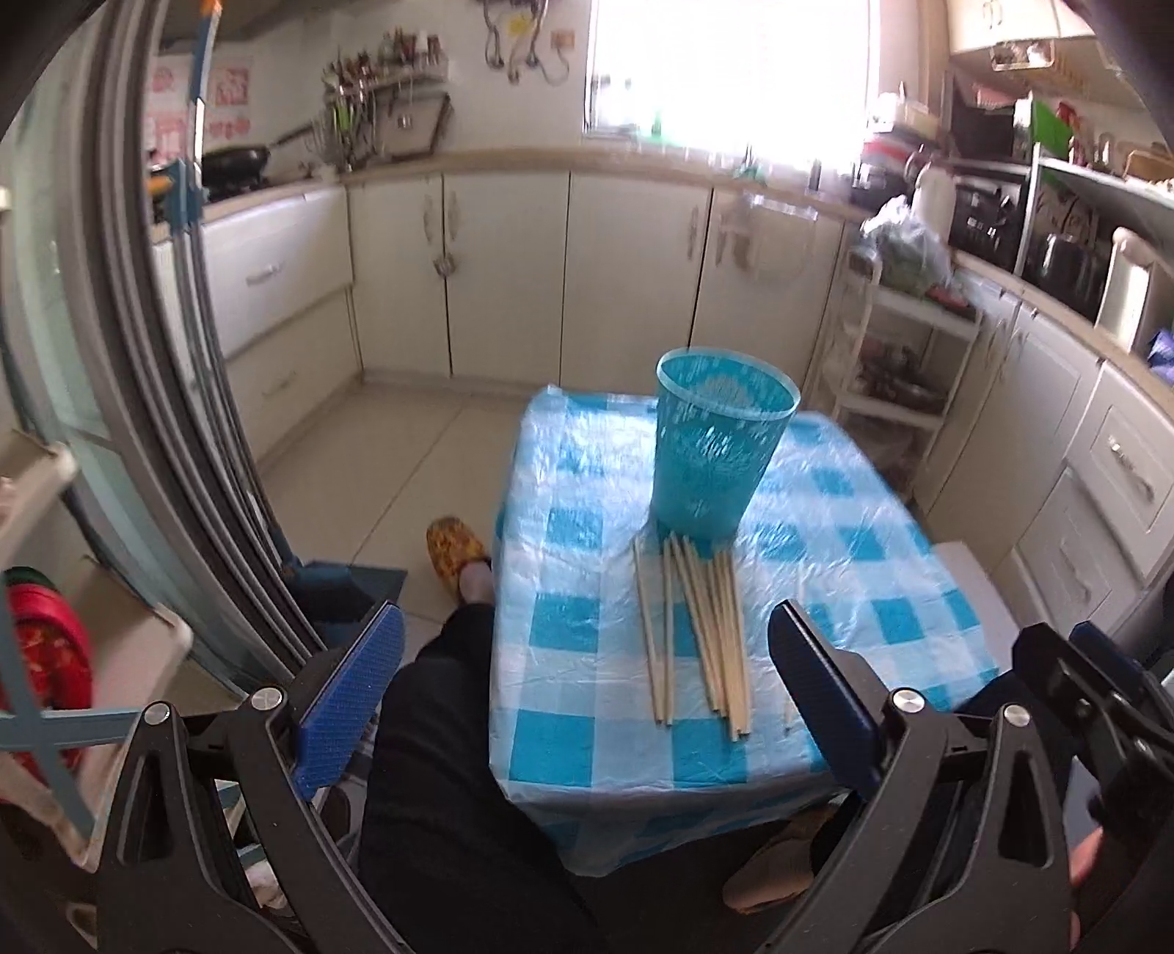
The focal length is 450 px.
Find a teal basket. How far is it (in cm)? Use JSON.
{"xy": [723, 412], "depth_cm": 34.6}
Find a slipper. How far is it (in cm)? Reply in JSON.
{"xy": [454, 544], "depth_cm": 85.5}
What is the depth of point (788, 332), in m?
1.134
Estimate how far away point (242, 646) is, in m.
0.351
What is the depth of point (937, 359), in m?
0.966
